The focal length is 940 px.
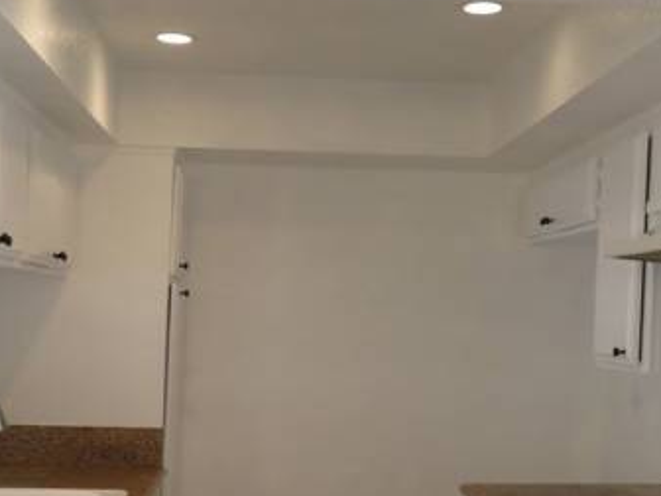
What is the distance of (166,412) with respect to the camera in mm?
3621

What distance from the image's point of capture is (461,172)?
13.8 ft

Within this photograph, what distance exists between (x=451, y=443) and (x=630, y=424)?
31.2 inches

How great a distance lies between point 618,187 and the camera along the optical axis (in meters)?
3.01

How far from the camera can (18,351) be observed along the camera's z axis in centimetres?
352

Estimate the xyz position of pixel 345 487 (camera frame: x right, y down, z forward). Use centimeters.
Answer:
(7, 107, 411)

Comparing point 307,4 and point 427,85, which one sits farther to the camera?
point 427,85

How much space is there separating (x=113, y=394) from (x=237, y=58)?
1.34 meters

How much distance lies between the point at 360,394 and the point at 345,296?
0.44 metres

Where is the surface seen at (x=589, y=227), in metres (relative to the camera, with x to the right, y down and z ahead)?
(0.93, -0.07, 3.35)

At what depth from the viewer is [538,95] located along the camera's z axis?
3.17 m

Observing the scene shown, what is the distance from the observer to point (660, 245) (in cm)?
236

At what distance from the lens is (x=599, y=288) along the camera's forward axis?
318 cm

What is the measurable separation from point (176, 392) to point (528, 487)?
57.9 inches

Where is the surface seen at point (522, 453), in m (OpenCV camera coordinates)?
(0.87, 0.93, 4.16)

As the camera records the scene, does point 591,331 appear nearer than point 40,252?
No

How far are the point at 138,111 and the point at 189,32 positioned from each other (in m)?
0.55

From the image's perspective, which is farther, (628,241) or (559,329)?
(559,329)

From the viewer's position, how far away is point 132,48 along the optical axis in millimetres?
3511

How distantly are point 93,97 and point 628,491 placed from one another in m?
2.30

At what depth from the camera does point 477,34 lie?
128 inches
